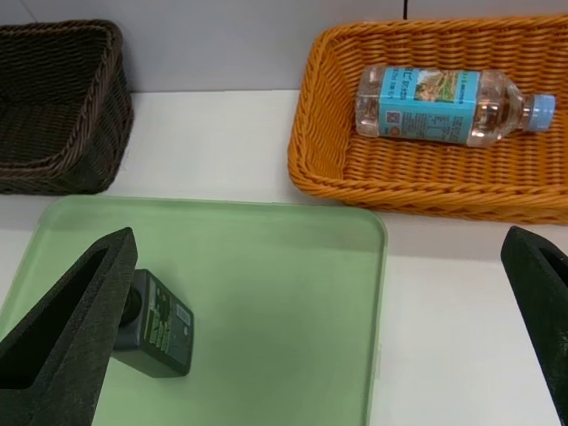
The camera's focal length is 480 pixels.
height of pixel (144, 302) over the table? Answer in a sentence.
Relative to the table, the height of pixel (144, 302) is 10.4 centimeters.
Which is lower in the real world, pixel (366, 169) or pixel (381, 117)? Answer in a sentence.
Of pixel (366, 169) and pixel (381, 117), pixel (366, 169) is lower.
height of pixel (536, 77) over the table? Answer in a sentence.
Measured up from the table, pixel (536, 77) is at 3.7 centimeters.
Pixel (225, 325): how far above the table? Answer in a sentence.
Pixel (225, 325) is 0.0 centimeters above the table.
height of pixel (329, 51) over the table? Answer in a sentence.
Relative to the table, the height of pixel (329, 51) is 7.7 centimeters.
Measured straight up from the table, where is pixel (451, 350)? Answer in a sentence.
Measured up from the table, pixel (451, 350) is at 0.0 centimeters.
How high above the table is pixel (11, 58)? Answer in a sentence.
Pixel (11, 58) is 8.4 centimeters above the table.
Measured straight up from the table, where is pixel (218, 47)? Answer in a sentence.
Relative to the table, the height of pixel (218, 47) is 6.4 centimeters.
